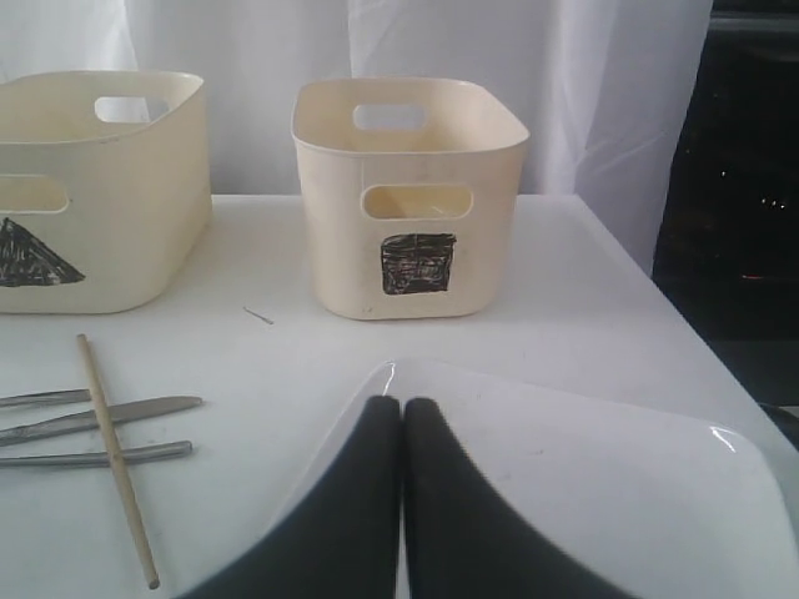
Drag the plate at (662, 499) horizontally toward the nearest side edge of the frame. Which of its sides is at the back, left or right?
Left

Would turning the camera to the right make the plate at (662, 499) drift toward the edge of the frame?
No

